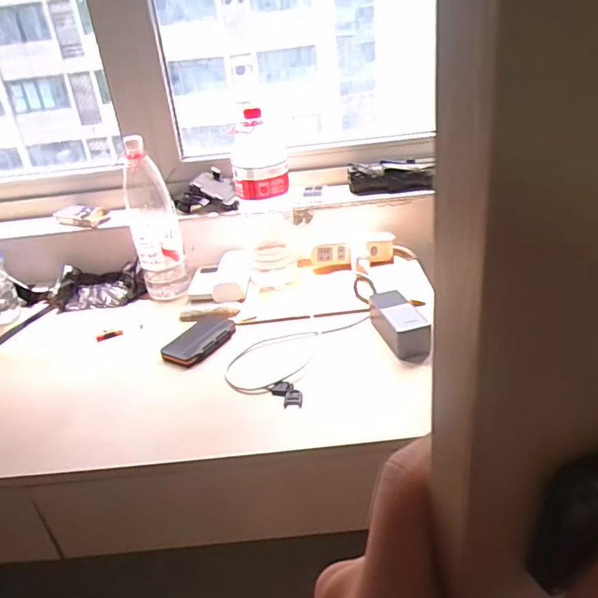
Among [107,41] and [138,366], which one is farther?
[107,41]

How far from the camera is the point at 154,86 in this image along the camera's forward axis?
3.658ft

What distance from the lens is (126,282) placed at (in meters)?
1.064

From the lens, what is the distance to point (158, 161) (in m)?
1.148

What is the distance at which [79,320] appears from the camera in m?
1.045

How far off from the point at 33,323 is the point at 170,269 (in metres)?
0.291

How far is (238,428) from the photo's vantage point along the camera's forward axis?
2.826 feet

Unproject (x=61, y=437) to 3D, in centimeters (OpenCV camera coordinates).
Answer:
(-32.6, 19.1, 70.4)

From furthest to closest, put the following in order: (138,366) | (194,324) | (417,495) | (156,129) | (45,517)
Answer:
(156,129)
(194,324)
(138,366)
(45,517)
(417,495)

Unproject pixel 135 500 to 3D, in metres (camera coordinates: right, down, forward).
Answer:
(-0.214, 0.263, 0.670)

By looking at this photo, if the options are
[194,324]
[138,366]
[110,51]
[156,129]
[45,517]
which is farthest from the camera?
[156,129]

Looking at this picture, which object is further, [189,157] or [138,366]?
[189,157]

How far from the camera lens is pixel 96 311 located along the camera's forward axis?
3.471 ft

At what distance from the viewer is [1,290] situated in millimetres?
1040

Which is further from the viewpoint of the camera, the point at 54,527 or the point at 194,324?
the point at 194,324

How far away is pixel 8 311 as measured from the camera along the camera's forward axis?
1086 millimetres

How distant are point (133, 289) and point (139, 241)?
114mm

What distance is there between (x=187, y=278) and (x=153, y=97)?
0.412 metres

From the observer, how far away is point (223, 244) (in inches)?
43.23

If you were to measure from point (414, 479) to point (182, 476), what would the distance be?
23.57 inches

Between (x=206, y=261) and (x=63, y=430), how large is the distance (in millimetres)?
473

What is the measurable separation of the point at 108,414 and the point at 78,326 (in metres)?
0.355

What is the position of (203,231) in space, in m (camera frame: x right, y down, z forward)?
(-0.198, -0.140, 1.060)
